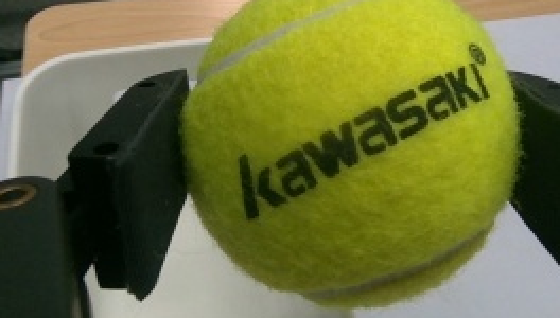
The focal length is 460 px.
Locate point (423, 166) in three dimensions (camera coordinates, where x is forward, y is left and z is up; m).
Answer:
(0.075, -0.024, -0.001)

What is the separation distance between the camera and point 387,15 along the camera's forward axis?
0.078 meters

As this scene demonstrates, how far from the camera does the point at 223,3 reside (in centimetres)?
39.3

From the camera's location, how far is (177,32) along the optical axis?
1.208ft

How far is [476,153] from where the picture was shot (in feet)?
0.252

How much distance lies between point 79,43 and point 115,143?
312mm

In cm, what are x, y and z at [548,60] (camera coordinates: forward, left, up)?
(33.9, -20.8, 7.7)

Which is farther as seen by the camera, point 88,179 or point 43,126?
point 43,126

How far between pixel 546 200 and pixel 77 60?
0.562 ft

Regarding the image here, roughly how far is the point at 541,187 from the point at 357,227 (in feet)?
0.139

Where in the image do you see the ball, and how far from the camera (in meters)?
[351, 134], 0.075 meters

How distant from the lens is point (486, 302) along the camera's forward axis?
233 mm

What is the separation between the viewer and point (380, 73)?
0.075 metres

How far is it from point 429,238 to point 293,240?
2.3cm

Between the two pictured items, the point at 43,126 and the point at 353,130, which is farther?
the point at 43,126

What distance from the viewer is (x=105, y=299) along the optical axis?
22.6 centimetres

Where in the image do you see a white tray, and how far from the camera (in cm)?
(56,104), 19.2 cm

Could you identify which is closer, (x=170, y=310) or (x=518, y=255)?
(x=170, y=310)

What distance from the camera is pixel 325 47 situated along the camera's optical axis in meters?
0.077
